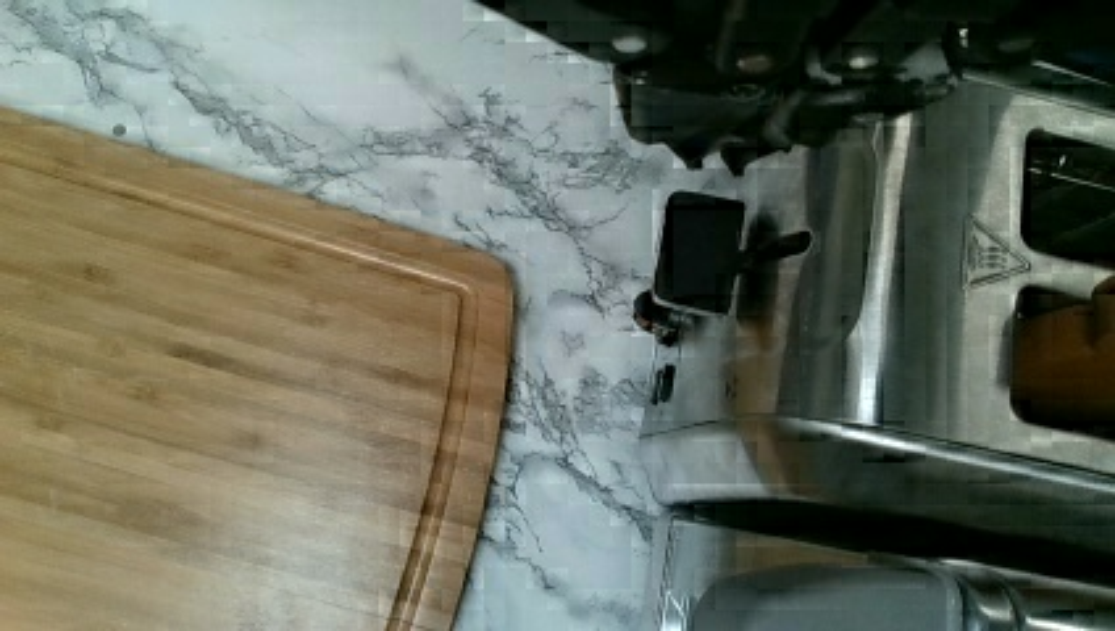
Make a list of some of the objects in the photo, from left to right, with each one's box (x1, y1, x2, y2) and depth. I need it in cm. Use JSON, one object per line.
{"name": "wooden cutting board", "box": [0, 110, 513, 631], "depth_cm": 35.8}
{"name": "gray metal appliance", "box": [642, 79, 1115, 552], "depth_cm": 22.8}

